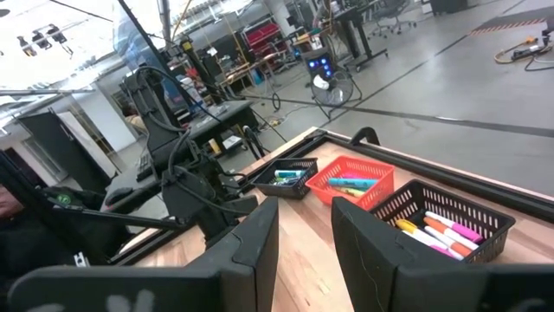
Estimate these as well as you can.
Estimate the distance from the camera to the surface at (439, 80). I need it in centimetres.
Estimated at 299 cm.
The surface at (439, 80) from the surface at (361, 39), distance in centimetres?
It comes to 188 cm.
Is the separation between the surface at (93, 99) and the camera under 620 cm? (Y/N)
Y
